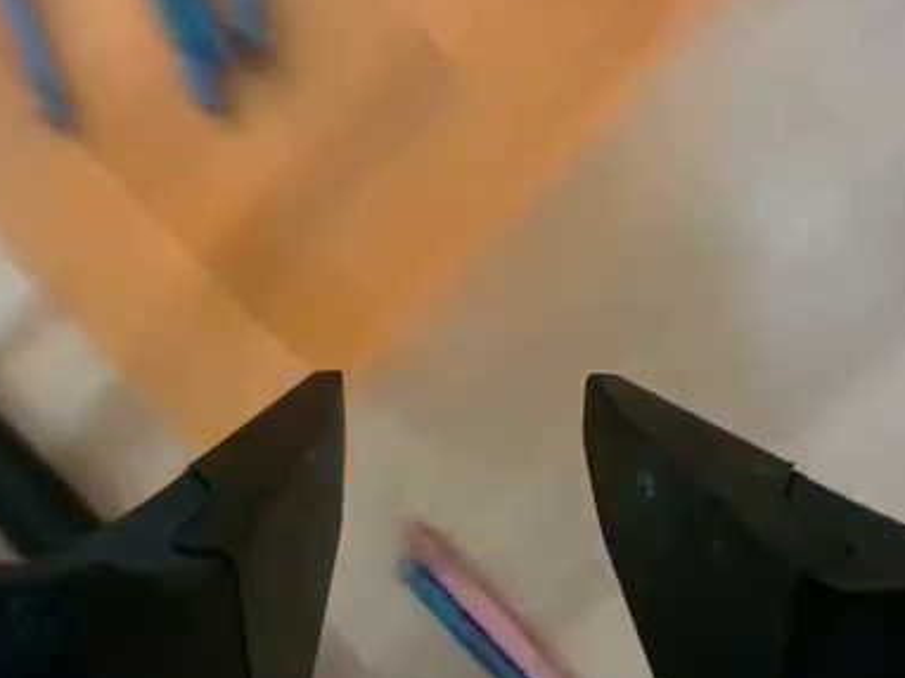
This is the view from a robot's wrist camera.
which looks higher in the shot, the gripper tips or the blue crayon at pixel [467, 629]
The gripper tips.
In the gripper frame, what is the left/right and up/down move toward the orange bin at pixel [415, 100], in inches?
0.2 in left; 0.9 in up.
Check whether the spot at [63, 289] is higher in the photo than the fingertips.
Yes.
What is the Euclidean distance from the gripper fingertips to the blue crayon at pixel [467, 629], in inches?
Approx. 6.7 in.
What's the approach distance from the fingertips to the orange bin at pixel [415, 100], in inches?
Approx. 5.8 in.
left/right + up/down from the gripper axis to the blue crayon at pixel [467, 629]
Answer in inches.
0.5 in right; 5.5 in down.
